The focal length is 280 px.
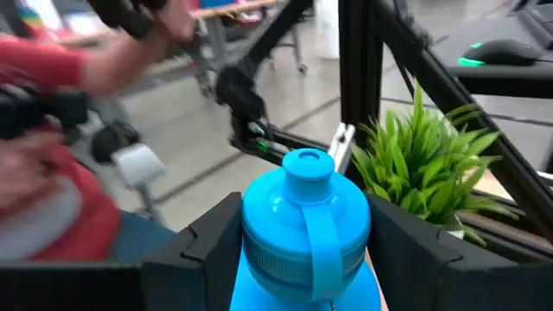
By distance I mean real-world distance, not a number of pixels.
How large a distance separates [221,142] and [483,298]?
241.0cm

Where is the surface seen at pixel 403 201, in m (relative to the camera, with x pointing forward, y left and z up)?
(0.221, -0.099, -0.035)

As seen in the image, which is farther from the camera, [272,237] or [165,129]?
[165,129]

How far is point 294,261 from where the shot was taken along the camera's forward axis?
80 millimetres

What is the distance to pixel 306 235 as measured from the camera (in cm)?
8.3

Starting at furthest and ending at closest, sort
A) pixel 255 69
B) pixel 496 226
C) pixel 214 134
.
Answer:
pixel 214 134
pixel 255 69
pixel 496 226

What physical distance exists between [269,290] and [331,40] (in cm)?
427.2

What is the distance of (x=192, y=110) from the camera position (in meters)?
3.196

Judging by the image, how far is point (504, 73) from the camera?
52.7 centimetres

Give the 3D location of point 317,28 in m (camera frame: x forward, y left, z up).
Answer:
(4.061, -0.581, 1.858)

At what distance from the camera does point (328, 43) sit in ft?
13.119

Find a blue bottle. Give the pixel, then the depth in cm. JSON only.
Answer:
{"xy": [302, 233], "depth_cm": 8.3}

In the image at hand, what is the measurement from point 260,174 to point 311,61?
273.2 cm

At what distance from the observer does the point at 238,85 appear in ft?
1.513

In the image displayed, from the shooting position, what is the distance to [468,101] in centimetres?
24.1

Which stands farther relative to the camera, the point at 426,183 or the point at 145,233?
the point at 145,233

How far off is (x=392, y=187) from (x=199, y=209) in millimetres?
1583

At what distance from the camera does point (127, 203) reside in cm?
175.8
